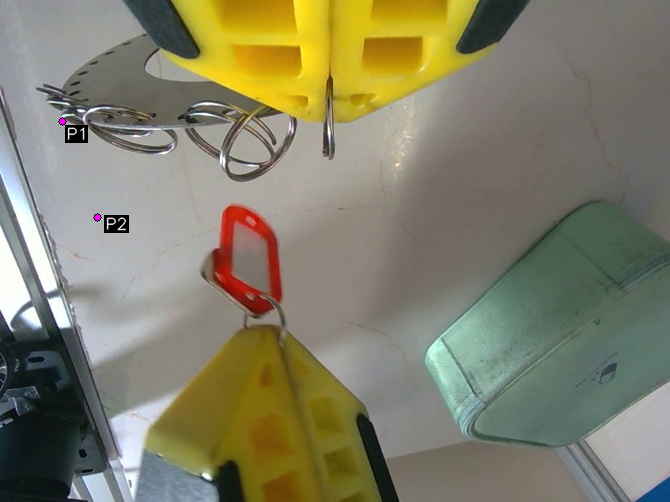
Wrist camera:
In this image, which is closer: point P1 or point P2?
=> Point P1
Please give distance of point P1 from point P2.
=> 6.2 cm
